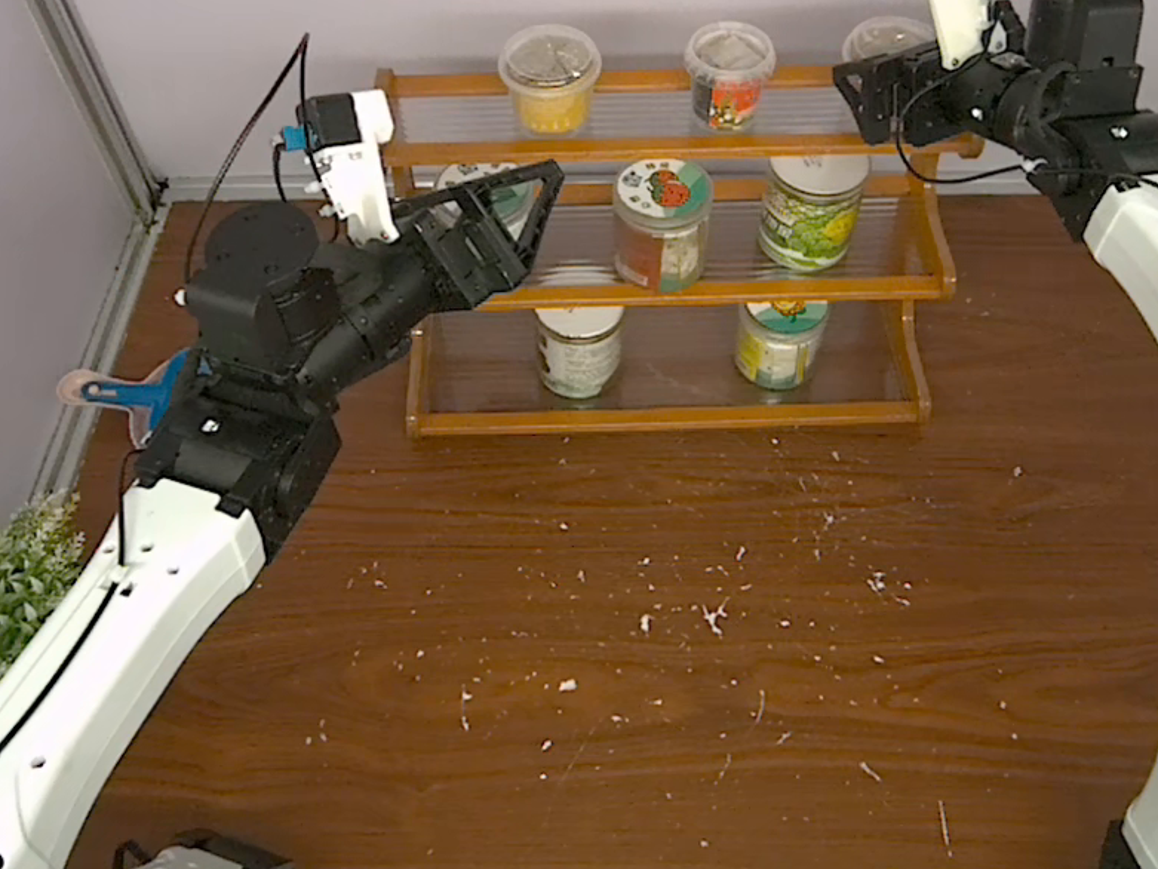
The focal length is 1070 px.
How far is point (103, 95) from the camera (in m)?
1.151
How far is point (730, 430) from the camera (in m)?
1.028
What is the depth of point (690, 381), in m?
1.069
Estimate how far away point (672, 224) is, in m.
0.880
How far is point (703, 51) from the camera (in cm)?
85.0
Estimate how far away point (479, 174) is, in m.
0.920
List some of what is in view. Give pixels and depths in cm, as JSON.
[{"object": "red seed cup", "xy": [728, 61], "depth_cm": 84.1}, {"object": "strawberry lid seed jar", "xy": [663, 203], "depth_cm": 88.8}, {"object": "yellow seed cup", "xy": [549, 68], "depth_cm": 83.7}, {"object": "small green potted plant", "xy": [0, 570], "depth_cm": 75.7}, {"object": "teal-lid jar", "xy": [777, 346], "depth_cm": 99.7}, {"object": "white-lid jar", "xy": [579, 344], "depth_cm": 96.8}]
